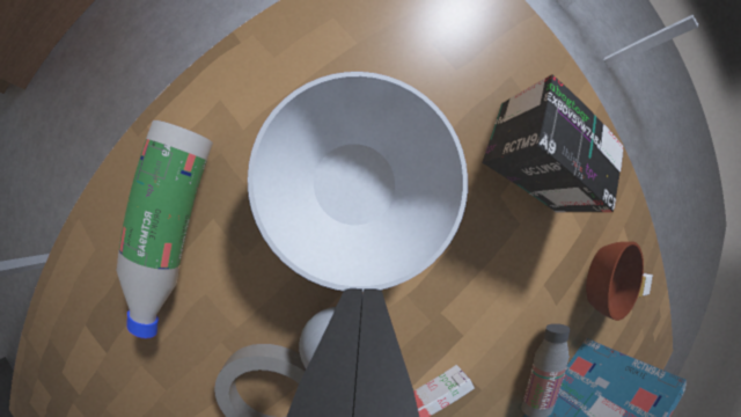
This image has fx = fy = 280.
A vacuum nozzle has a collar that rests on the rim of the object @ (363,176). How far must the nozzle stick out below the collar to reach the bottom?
5.0 centimetres

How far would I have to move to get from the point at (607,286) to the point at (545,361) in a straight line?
11.6 centimetres

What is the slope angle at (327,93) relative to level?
60 deg

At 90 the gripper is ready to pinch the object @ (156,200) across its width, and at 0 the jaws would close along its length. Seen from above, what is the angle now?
73 deg

